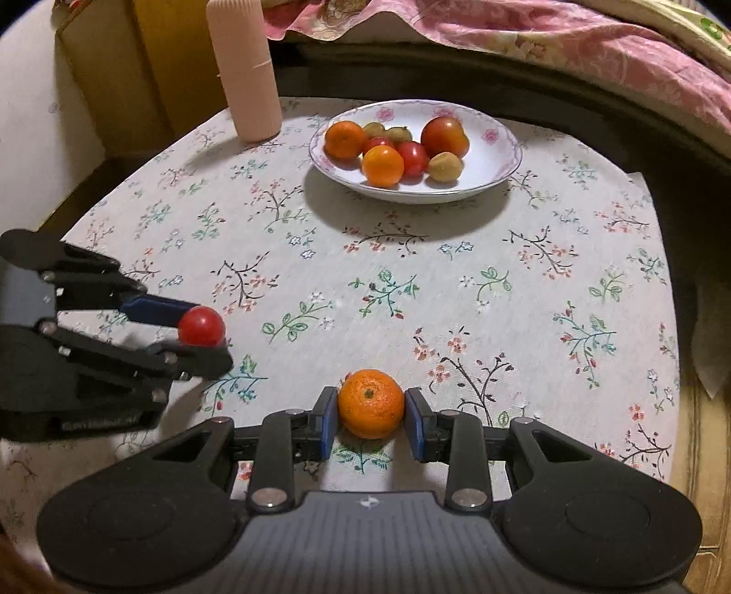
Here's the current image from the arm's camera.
(1) How far does the camera sit from the point at column 331, row 255?
Solution: 23.3 cm, roughly.
(2) How far does the camera sit from the point at column 467, row 195?
Solution: 21.5 cm, roughly.
(3) How far does the camera sit from the point at column 430, row 98?
Solution: 33.9 cm, roughly.
(4) How far does the camera sit from the point at column 421, row 452?
Solution: 9.9 cm, roughly.
(5) How far does the camera sit from the point at column 139, row 162?
Solution: 74.8 cm, roughly.
(6) How far does the camera sit from the point at column 564, row 466?
Solution: 6.0 cm, roughly.
(7) Determine the distance from the point at column 506, row 426 to the point at column 430, row 98.
Solution: About 36.4 cm apart.
(8) How far from the camera would you say the point at column 506, row 426 is?
Solution: Approximately 15.6 cm.
